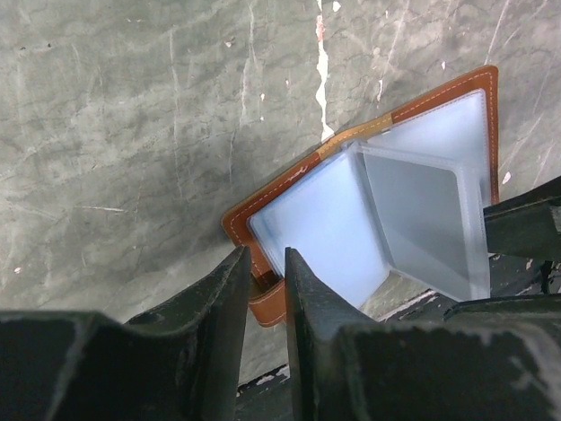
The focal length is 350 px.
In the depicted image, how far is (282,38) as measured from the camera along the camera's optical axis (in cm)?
14.8

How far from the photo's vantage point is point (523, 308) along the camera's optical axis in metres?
0.131

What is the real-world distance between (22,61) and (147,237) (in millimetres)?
74

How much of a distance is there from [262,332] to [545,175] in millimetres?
280

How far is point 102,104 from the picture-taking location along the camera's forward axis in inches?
4.90

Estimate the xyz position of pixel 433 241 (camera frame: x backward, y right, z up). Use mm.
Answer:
(-167, 73, -15)

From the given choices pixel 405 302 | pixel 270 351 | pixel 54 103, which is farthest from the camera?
pixel 405 302

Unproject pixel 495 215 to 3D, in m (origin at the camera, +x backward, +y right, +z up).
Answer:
(-0.158, 0.098, -0.002)

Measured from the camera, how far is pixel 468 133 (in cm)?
17.9

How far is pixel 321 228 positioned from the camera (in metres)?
0.177

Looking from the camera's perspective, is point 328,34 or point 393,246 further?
point 393,246

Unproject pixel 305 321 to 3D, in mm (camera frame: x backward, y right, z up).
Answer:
(-71, 5, -22)

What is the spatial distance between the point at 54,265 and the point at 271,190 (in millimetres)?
93

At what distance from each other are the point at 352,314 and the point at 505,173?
254mm

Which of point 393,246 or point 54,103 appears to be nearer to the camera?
point 54,103

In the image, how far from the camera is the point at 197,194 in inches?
6.03

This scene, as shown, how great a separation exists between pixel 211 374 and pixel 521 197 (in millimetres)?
157

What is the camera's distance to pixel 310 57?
0.157 m

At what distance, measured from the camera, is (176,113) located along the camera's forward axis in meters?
0.138

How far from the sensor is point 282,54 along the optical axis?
0.493 feet

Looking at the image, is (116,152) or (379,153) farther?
(379,153)

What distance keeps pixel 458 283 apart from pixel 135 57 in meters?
0.172

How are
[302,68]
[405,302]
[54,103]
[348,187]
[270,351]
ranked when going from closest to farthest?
[54,103] → [302,68] → [348,187] → [270,351] → [405,302]
